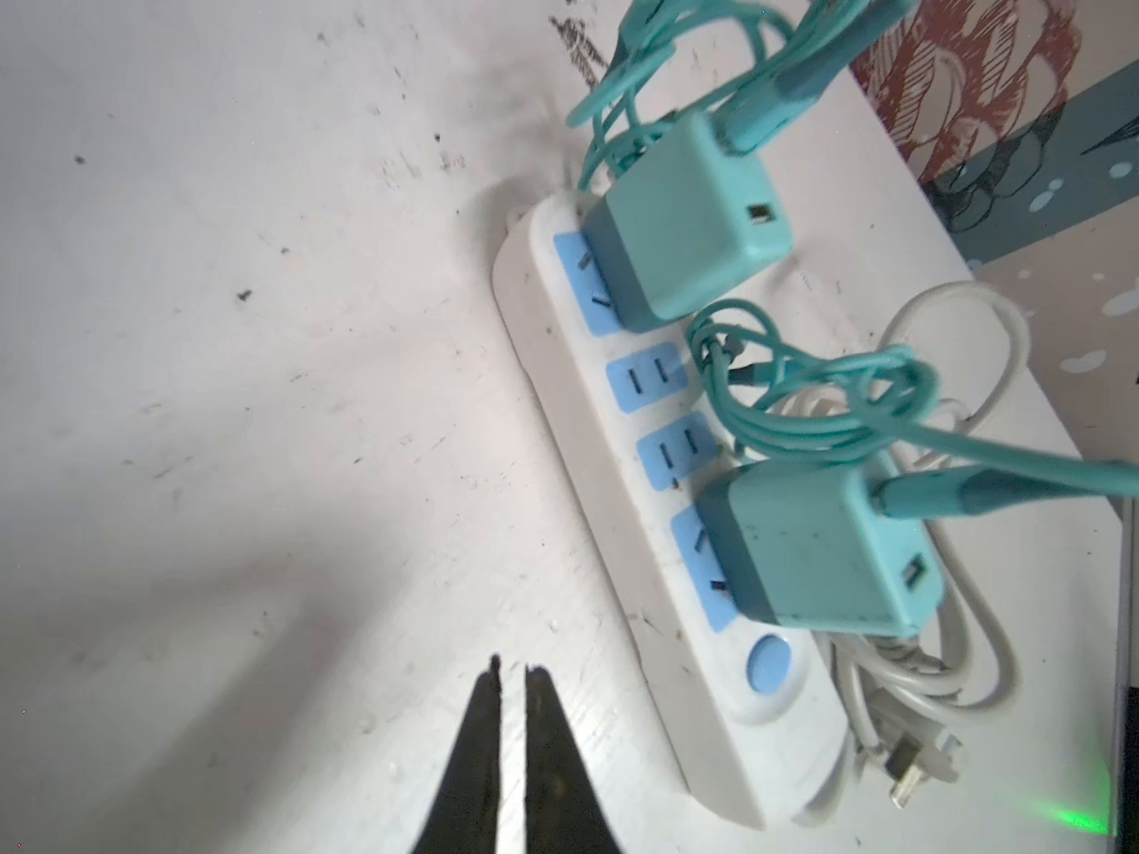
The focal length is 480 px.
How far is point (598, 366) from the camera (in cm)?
14.5
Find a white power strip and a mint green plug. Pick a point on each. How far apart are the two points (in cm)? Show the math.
White power strip: at (744, 695), depth ≈ 14.2 cm
Mint green plug: at (687, 226), depth ≈ 12.5 cm
Offset in the image plane ≈ 12.6 cm
Depth offset = 14.2 − 12.5 = 1.7 cm
Distance = √(offset in the image plane² + depth offset²) = √(12.6² + 1.7²) = 12.7 cm
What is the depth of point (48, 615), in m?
0.099
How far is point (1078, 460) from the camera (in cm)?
8.3
